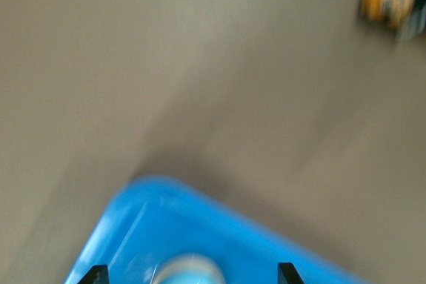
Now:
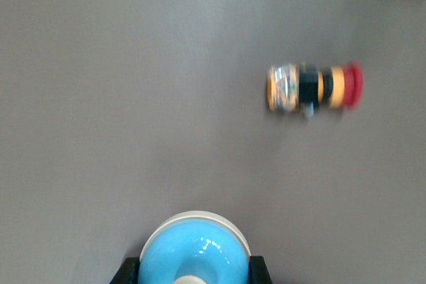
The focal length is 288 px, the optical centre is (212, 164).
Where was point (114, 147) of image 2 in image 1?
[163, 3]
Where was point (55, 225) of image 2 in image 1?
[53, 96]
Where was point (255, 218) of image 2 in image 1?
[316, 138]
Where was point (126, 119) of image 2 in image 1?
out of view
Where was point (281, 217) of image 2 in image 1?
[345, 143]
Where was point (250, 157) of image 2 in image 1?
[327, 58]
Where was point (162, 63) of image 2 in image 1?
out of view
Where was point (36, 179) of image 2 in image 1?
[40, 22]
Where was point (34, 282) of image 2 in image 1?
[3, 175]
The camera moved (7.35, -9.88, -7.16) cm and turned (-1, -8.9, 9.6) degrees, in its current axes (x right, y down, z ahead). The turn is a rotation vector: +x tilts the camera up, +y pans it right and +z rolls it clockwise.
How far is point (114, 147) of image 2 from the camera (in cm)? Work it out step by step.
In image 1: (163, 3)
Lens distortion: small
Corrected for the turn = (163, 3) rotated by (1, 8.9, -9.6) degrees = (182, 6)
Disparity in y = 6 − 147 = -141 px
Pixels from centre = 6 − 164 = -158 px
Depth = (focal length × move down − pixels from centre × move ahead) ÷ disparity = (288 × (-9.88) − (-158) × (-7.16)) ÷ (-141) = (-2845.44 − 1131.28) ÷ (-141) = -3976.72 ÷ (-141) = 28.2 cm
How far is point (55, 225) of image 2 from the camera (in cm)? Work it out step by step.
In image 1: (53, 96)
Lens distortion: small
Corrected for the turn = (53, 96) rotated by (1, 8.9, -9.6) degrees = (98, 118)
Disparity in y = 118 − 225 = -107 px
Pixels from centre = 118 − 164 = -46 px
Depth = (focal length × move down − pixels from centre × move ahead) ÷ disparity = (288 × (-9.88) − (-46) × (-7.16)) ÷ (-107) = (-2845.44 − 329.36) ÷ (-107) = -3174.8 ÷ (-107) = 29.7 cm
